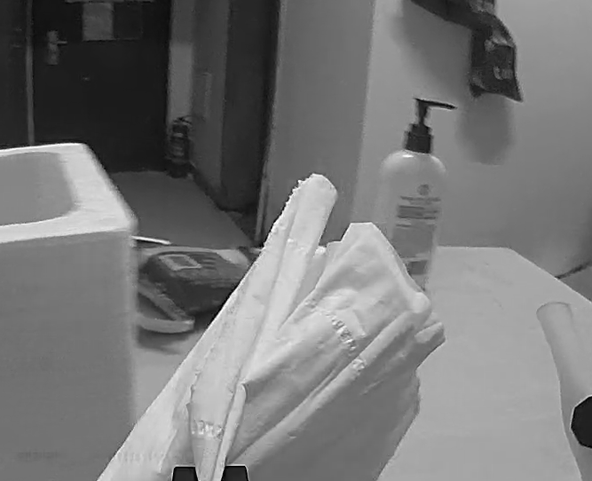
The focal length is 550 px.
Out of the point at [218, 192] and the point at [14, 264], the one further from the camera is the point at [218, 192].
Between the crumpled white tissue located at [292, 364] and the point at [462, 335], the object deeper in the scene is the point at [462, 335].
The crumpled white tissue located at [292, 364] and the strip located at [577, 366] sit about 13.2 cm from each other.
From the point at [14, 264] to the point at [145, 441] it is 8.5 cm.
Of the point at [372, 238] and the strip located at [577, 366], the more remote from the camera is the strip located at [577, 366].
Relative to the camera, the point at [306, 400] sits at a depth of 13.1 cm.
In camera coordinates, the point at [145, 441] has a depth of 12.3 cm.
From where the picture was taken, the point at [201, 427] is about 11.4 cm away.
